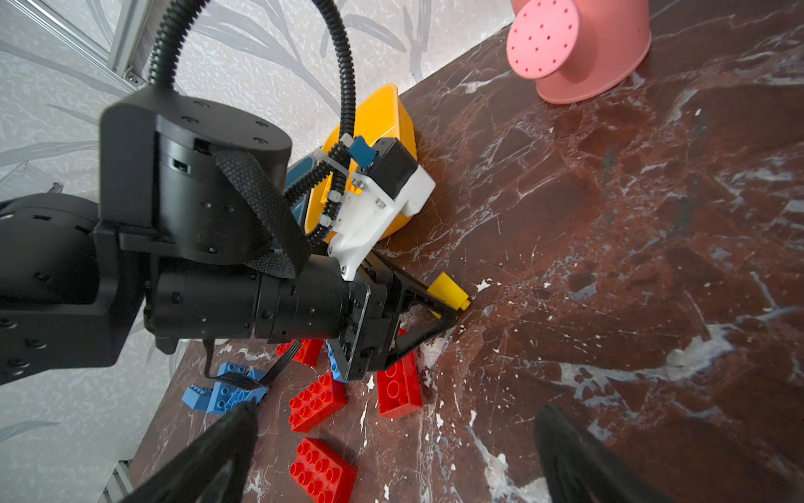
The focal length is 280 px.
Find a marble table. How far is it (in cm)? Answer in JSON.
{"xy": [652, 261], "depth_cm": 18.5}
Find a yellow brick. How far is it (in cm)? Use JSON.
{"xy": [446, 287], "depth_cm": 25.9}
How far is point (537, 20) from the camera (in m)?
0.175
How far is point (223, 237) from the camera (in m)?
0.133
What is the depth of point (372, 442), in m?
0.252
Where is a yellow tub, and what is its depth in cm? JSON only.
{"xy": [378, 117], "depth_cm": 47.8}
